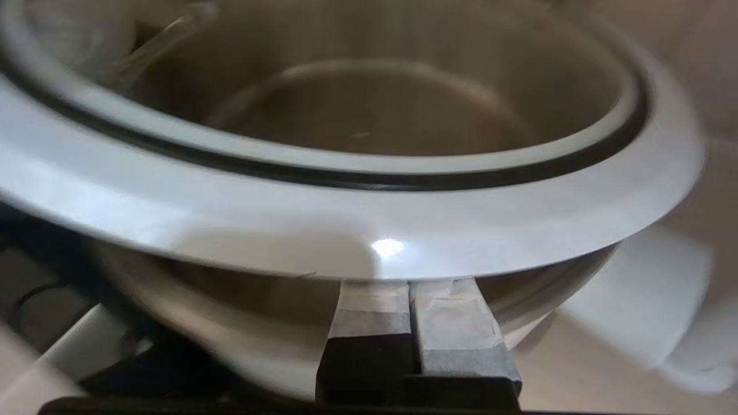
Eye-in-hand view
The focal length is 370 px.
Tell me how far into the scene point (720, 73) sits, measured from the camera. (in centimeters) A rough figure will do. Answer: 30 cm
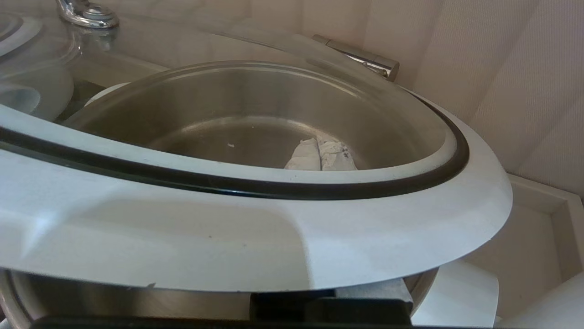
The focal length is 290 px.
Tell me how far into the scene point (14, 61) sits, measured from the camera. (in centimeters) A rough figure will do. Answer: 36 cm
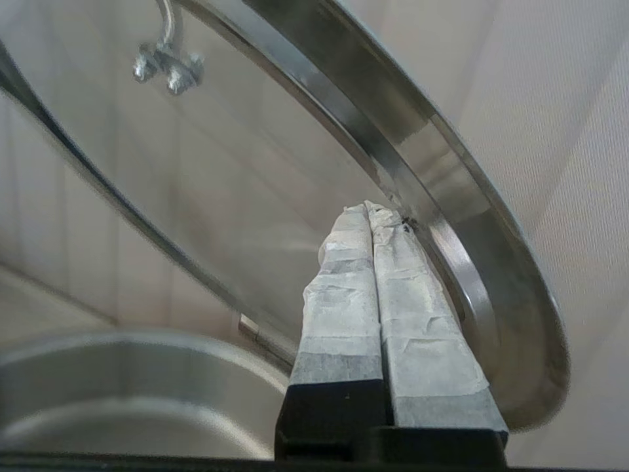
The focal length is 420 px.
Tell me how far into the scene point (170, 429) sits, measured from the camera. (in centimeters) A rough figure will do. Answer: 38 cm
